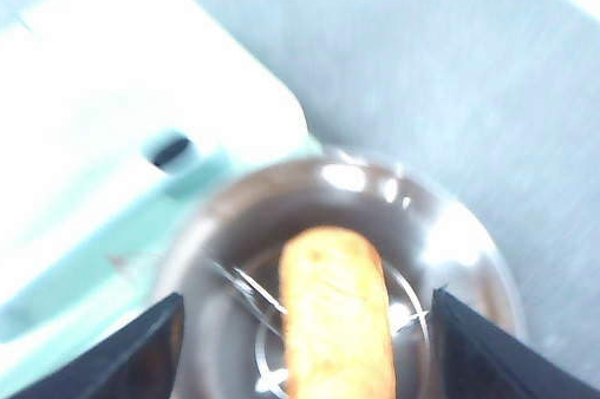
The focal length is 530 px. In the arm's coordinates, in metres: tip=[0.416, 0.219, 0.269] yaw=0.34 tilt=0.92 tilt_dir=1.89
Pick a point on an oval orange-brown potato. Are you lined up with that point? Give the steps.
Oval orange-brown potato: at (333, 335)
Where the gripper would land if lowered straight down: (299, 394)
Offset right in the picture ≈ 0.014 m
Offset up in the picture ≈ 0.022 m
Picture right, in the arm's axes = (cos(yaw), sin(yaw)) = (cos(0.34), sin(0.34)) = (0.943, 0.333)
Picture up, in the arm's axes = (-sin(yaw), cos(yaw)) = (-0.333, 0.943)
Move = offset right × picture right + offset up × picture up = 0.014 × (0.943, 0.333) + 0.022 × (-0.333, 0.943) = (0.006, 0.025) m
New position = tip + move = (0.416, 0.219) + (0.006, 0.025) = (0.422, 0.244) m
Distance to move = √(0.006² + 0.025²) = 0.026 m
Lined up (within 0.02 m)? 0.026 ≥ 0.02, so no
